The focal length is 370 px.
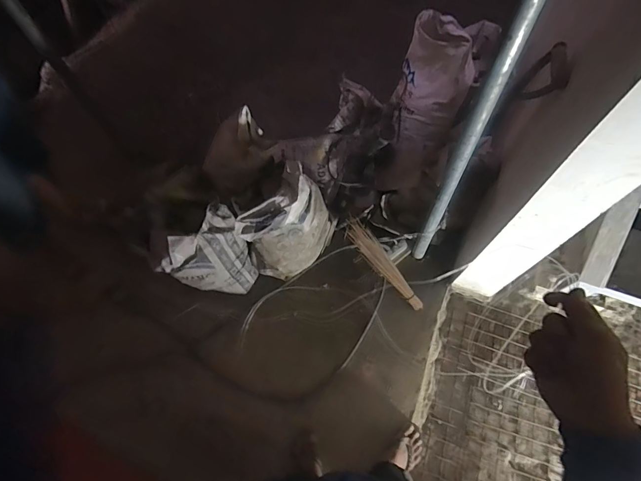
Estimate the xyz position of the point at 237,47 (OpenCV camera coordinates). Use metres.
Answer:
(-0.455, -1.049, 2.026)

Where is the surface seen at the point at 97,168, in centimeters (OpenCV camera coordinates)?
(-95.2, -30.6, 158.7)

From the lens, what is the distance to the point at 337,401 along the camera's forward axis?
1366 millimetres

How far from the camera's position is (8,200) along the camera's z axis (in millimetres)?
1356

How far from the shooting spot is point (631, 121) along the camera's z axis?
643mm

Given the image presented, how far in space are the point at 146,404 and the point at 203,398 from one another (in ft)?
0.703

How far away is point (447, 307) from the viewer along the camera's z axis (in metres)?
1.481

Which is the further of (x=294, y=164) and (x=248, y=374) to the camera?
(x=248, y=374)

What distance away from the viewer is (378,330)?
145.8 cm

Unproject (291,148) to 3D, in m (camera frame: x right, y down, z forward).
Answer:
(-0.127, -0.405, 1.639)

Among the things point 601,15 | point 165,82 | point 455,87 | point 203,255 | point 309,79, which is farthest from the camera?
point 309,79

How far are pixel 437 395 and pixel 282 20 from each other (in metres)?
2.027

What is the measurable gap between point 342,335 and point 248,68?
1560 mm

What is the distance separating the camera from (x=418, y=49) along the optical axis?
1.380 m

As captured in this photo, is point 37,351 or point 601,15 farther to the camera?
point 37,351

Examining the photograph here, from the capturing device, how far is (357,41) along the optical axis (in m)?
2.211

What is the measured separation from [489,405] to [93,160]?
1.865 m

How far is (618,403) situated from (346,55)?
7.485 ft

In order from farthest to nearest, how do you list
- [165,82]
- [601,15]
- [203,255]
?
[165,82], [203,255], [601,15]

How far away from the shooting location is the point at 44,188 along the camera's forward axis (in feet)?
4.673

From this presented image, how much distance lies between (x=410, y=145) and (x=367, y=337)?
2.787 ft

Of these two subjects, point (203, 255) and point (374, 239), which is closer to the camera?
point (203, 255)

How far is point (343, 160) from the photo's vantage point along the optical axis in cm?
167.3
